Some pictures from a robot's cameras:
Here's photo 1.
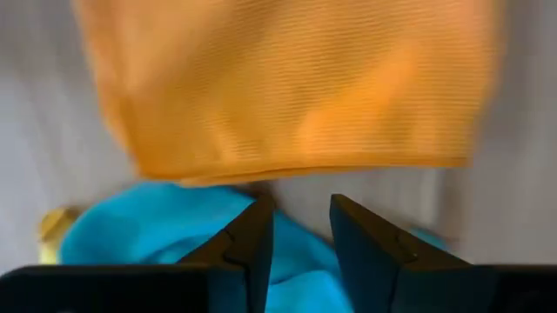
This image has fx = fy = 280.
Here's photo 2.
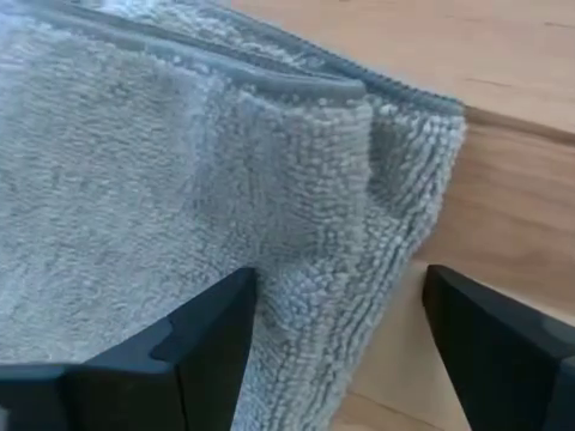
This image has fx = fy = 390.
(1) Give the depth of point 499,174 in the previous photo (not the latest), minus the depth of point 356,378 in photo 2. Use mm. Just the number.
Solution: 31
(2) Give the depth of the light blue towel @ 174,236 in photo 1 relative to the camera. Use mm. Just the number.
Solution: 178
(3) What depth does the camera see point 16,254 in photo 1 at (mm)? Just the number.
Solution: 227
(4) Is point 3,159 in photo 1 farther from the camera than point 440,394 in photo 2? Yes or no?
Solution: Yes.
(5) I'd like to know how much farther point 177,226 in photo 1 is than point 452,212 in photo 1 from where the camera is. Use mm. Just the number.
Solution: 26
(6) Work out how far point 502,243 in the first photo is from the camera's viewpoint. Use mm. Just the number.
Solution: 149
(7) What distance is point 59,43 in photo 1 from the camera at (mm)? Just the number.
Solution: 163
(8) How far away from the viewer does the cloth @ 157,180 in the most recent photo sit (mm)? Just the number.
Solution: 118
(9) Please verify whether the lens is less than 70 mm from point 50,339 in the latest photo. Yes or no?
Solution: No.
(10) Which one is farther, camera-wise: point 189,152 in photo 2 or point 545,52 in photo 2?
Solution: point 189,152 in photo 2
